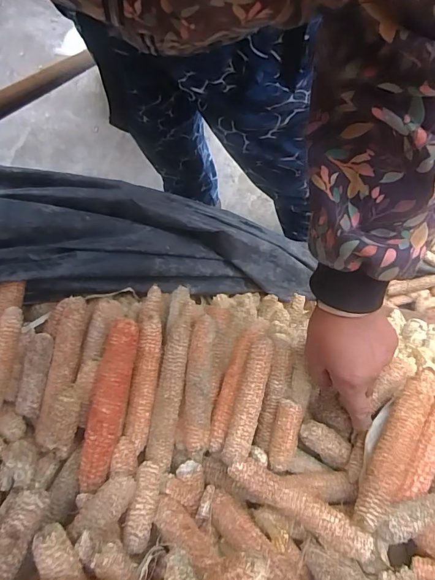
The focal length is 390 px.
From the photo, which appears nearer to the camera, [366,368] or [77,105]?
[366,368]

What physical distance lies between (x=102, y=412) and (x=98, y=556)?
125 mm

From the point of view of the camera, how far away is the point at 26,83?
0.612 meters

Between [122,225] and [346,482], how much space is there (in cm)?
40.2

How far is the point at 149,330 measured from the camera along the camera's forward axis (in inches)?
17.03

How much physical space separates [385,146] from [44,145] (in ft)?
3.933

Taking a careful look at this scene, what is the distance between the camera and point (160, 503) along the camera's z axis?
0.381m

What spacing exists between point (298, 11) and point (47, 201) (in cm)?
36.9

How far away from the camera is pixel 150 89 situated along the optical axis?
0.630 metres

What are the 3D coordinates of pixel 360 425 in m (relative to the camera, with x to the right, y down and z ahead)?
(0.147, 0.139, 0.405)

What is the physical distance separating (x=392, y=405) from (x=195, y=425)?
0.695 ft

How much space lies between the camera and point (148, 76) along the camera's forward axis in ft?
2.010

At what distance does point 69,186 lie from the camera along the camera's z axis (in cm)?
52.7

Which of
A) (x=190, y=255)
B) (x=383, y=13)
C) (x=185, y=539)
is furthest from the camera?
(x=190, y=255)

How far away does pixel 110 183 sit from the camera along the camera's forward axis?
569 mm

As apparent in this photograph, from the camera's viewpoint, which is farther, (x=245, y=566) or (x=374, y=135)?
(x=374, y=135)

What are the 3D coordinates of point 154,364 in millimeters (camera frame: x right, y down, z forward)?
(-69, 82, 434)

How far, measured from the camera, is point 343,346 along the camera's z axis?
14.81 inches

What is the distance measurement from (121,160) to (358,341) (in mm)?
1066

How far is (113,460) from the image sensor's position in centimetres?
39.6

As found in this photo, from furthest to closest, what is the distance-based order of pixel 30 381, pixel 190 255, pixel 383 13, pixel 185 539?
pixel 190 255, pixel 30 381, pixel 185 539, pixel 383 13

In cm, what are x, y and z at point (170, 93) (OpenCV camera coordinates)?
(-7.6, -32.0, 64.3)
